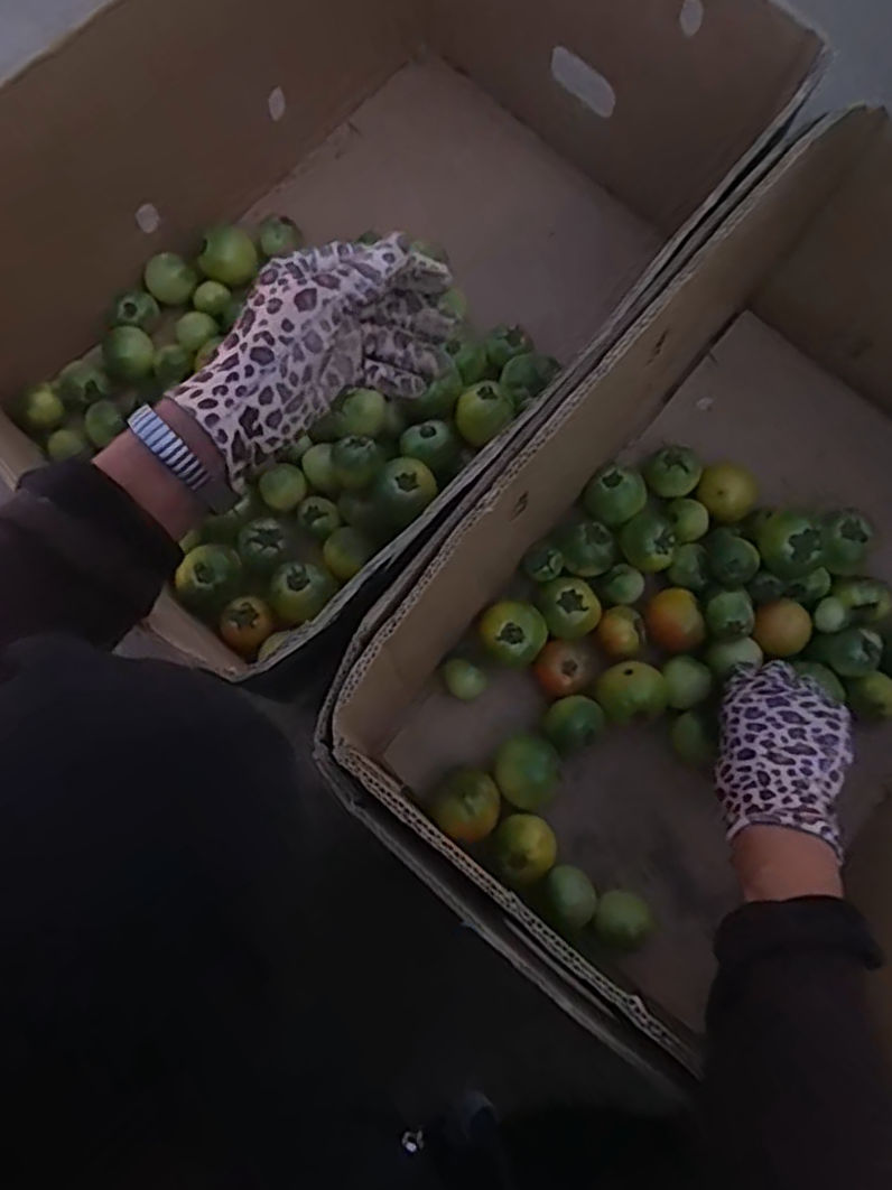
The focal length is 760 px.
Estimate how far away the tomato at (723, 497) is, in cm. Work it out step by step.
Endpoints: (695, 491), (757, 491)
Actual span ≈ 4.8 cm
Apparent span = 757 − 695 = 62 px
Depth = focal length × actual span ÷ apparent span = 760 × 4.8 ÷ 62 = 58.8 cm
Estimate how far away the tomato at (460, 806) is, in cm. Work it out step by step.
Endpoints: (465, 766), (465, 845)
Actual span ≈ 5.4 cm
Apparent span = 845 − 766 = 79 px
Depth = focal length × actual span ÷ apparent span = 760 × 5.4 ÷ 79 = 51.9 cm
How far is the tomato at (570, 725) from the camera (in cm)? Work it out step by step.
Endpoints: (546, 737), (600, 708)
Actual span ≈ 4.4 cm
Apparent span = √((600 − 546)² + (737 − 708)²) = 61 px
Depth = focal length × actual span ÷ apparent span = 760 × 4.4 ÷ 61 = 54.8 cm
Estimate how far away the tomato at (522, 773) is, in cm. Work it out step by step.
Endpoints: (526, 735), (526, 811)
Actual span ≈ 5.3 cm
Apparent span = 811 − 735 = 76 px
Depth = focal length × actual span ÷ apparent span = 760 × 5.3 ÷ 76 = 53.0 cm
